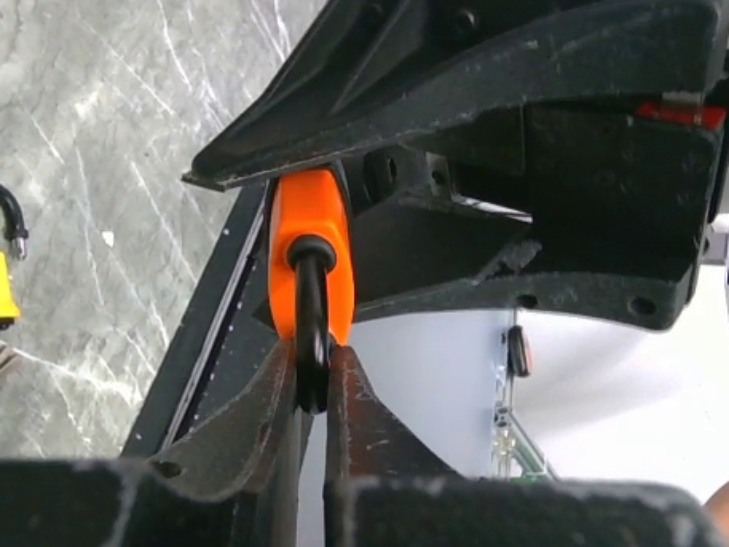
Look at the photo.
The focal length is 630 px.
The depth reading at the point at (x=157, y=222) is 413 mm.
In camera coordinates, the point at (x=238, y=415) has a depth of 96 mm.
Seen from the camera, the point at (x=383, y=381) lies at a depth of 625 mm.
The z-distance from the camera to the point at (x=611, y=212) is 180 mm.
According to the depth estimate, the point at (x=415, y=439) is 89 mm from the camera.
